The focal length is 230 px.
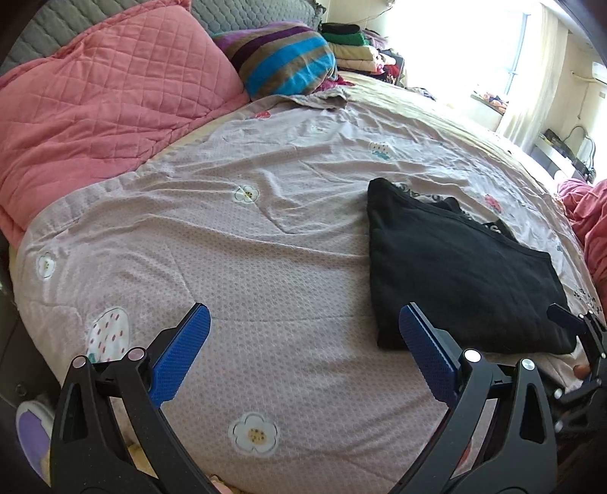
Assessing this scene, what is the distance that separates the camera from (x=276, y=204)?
0.278 meters

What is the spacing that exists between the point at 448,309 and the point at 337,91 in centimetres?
67.1

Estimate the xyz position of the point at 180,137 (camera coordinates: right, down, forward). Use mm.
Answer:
(-255, -217, 403)

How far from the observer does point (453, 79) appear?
1797mm

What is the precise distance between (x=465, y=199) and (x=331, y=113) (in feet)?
1.243

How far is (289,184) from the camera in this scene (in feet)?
1.018

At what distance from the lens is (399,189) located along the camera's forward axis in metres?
0.291

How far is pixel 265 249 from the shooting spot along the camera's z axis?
22.2cm

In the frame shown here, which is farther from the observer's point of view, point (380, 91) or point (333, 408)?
point (380, 91)

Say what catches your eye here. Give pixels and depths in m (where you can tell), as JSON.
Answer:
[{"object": "pink quilted pillow", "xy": [102, 98]}, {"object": "striped cushion", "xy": [280, 64], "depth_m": 0.523}, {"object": "pinkish bedspread", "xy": [247, 266], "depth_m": 0.207}, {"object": "black garment", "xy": [455, 266], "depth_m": 0.215}]

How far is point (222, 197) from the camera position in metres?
0.273

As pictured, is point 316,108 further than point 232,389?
Yes

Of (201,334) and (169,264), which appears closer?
(201,334)

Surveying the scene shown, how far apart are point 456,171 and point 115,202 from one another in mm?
651

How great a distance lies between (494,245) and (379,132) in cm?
37.2

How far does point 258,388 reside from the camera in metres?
0.137

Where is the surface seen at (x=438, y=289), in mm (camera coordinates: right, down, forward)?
(127, 44, 190)

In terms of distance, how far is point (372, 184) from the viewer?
29.2cm
